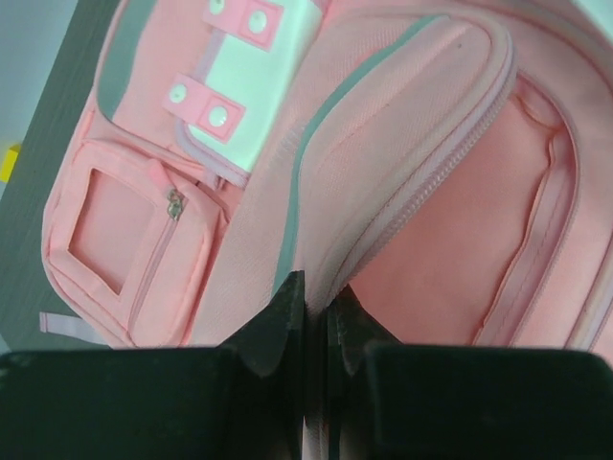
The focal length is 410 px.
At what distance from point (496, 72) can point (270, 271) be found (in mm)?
128

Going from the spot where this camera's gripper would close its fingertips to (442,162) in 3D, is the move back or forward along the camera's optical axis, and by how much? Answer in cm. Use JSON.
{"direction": "back", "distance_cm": 3.2}

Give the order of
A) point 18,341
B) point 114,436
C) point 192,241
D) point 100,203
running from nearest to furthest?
point 114,436
point 192,241
point 100,203
point 18,341

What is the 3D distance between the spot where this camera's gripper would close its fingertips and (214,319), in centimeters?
9.6

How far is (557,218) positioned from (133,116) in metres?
0.260

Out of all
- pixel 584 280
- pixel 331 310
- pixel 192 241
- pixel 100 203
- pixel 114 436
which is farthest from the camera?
pixel 100 203

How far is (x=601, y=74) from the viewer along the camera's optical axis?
174mm

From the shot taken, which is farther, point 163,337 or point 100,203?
point 100,203

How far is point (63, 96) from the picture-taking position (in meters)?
0.518

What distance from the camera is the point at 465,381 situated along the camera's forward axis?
0.032 meters

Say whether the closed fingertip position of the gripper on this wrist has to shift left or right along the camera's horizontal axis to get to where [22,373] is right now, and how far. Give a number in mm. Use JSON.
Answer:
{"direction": "left", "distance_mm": 25}

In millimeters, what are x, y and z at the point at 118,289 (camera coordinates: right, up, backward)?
(-132, -42, -295)

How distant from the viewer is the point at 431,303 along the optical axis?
195mm

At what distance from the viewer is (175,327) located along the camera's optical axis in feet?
0.837

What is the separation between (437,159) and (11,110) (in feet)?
2.025

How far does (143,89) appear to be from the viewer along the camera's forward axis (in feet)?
0.911

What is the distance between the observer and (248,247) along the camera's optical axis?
0.217 meters

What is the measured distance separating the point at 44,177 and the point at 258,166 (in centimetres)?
44.5

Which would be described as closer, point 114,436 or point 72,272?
point 114,436

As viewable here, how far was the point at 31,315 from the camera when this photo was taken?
571 millimetres

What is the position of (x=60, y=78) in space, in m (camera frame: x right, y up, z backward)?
(-0.304, 0.188, -0.520)

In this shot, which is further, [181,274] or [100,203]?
[100,203]

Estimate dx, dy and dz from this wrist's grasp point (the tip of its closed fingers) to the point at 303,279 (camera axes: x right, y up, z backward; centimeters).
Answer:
(-0.3, 0.5, 3.1)

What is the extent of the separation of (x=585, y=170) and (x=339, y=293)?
0.418 ft

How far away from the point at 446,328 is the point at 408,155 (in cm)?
10.6

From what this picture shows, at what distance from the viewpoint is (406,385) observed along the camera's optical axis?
0.032 m

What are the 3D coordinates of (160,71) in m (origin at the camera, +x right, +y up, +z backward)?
(-0.094, 0.103, -0.270)
